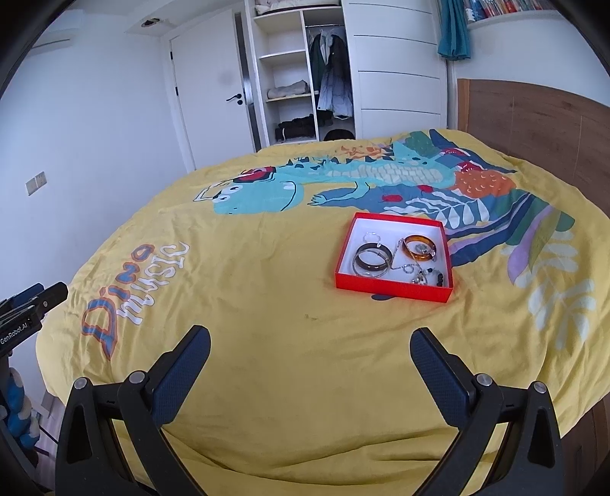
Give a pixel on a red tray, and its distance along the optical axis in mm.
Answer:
[389, 284], 367 mm

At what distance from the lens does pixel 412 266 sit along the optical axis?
42.7 centimetres

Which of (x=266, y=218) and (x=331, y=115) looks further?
(x=331, y=115)

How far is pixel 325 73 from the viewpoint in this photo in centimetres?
131.3

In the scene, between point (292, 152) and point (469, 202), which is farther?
point (292, 152)

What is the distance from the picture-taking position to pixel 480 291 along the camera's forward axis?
1.101ft

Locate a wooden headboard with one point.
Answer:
(534, 126)

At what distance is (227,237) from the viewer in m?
0.59

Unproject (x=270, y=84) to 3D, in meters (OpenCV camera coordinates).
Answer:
(-0.332, -1.455, 1.525)

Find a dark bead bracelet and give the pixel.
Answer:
(433,277)

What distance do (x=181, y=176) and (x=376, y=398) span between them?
8.865 ft

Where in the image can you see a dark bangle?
(373,260)

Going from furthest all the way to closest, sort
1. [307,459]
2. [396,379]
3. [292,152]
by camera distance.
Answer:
[292,152], [396,379], [307,459]

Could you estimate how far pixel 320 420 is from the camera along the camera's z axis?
0.787 ft

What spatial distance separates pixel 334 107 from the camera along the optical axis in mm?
1433

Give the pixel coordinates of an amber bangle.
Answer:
(419, 247)

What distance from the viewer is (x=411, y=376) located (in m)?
0.26

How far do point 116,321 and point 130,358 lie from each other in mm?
123

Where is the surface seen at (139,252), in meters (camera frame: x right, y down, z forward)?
(-0.532, -0.026, 0.595)

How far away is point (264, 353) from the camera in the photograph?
1.063 feet

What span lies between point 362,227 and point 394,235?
3.10 inches

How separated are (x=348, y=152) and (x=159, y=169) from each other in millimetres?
1878
